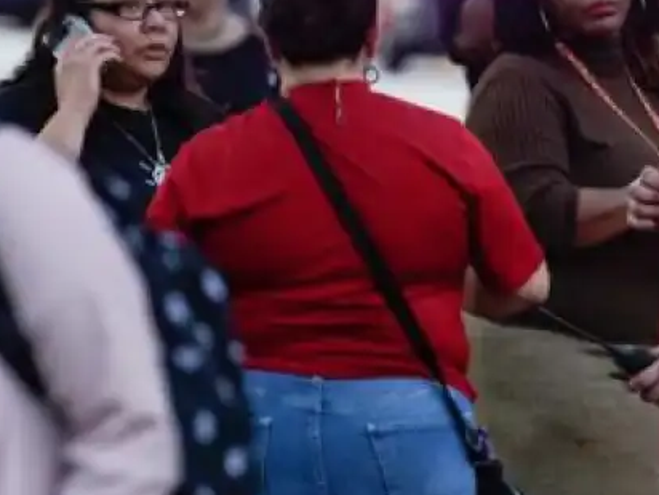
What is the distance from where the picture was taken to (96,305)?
25.5 feet

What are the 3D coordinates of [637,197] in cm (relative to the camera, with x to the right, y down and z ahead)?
(54, -9, 1238)

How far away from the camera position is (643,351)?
11.9 m

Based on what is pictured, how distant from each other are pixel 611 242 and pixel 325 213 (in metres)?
2.07

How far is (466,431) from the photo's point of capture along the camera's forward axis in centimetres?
1160

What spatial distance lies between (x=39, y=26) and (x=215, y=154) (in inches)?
101

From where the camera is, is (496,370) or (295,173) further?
(496,370)

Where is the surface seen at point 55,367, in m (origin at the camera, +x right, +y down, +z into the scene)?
(-0.30, 0.13, 7.79)

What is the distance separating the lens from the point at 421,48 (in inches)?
2394

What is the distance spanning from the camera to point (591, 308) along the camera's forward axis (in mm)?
13504

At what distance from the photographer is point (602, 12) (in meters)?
13.4

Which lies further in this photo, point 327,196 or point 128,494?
point 327,196

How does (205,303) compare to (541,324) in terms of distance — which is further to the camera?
(541,324)

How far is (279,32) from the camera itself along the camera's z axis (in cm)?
1169

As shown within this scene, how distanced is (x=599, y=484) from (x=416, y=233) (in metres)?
2.45

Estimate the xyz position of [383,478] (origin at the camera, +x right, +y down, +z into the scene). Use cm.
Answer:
(9, 37, 1146)

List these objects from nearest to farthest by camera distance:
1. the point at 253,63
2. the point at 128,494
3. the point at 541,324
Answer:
the point at 128,494, the point at 541,324, the point at 253,63

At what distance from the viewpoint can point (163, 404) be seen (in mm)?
7927

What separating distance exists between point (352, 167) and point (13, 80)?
2415 millimetres

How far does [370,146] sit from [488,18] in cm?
367

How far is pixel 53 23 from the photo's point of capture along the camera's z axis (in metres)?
13.7

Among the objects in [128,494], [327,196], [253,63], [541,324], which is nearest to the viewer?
[128,494]

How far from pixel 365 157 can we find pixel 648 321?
2.10 meters
